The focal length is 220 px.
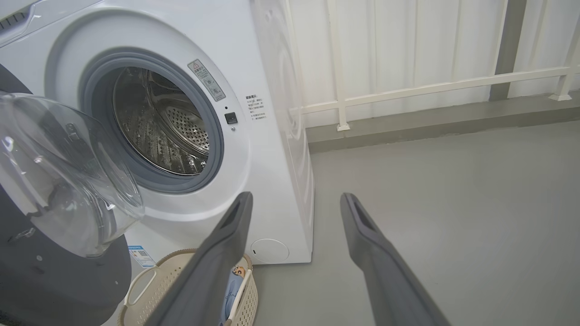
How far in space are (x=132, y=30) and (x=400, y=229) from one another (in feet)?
2.78

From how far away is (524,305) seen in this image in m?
0.45

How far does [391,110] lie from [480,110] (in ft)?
1.52

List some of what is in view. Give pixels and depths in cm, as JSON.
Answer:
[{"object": "white railing", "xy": [409, 92], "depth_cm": 125.1}]

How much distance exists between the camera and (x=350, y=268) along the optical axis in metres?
0.64

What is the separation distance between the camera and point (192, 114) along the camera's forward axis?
33.28 inches

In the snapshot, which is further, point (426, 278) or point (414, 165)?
point (414, 165)

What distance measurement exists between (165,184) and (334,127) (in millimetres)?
1084

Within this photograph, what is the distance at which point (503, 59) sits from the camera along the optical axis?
1.09 m

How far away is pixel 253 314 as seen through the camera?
1.845 ft

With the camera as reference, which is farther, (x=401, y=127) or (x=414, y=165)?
(x=401, y=127)

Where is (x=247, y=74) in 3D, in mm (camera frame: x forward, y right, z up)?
(401, -76, 191)

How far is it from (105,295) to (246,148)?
14.02 inches

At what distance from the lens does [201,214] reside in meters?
0.61

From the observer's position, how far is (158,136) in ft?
2.73

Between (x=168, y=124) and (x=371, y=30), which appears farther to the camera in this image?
(x=371, y=30)

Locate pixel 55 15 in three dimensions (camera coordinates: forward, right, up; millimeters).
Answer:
(382, -434, 308)

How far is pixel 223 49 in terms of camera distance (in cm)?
38.3
